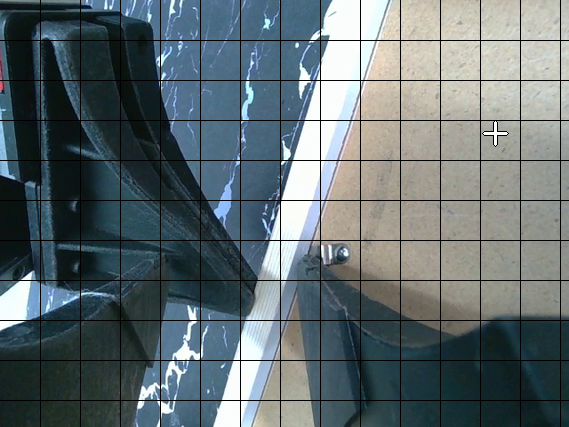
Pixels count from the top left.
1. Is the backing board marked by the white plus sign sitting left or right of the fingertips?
right
